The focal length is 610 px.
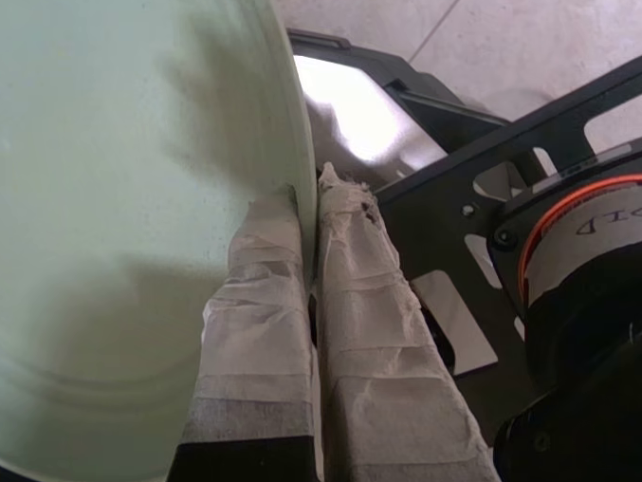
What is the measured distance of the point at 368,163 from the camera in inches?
19.94

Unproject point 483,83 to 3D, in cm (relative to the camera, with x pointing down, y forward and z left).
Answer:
(-17.7, 70.1, -18.0)

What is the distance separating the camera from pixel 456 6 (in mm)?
672

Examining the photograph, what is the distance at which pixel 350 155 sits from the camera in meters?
0.506

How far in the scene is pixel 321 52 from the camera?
0.493 meters

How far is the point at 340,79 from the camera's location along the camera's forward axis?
1.617 ft

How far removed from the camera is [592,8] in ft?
2.123

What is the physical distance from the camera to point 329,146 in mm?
511

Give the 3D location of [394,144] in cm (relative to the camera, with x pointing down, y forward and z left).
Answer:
(-7.9, 50.2, -5.8)

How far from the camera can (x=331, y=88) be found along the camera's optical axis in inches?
19.40

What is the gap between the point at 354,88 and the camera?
0.494 m
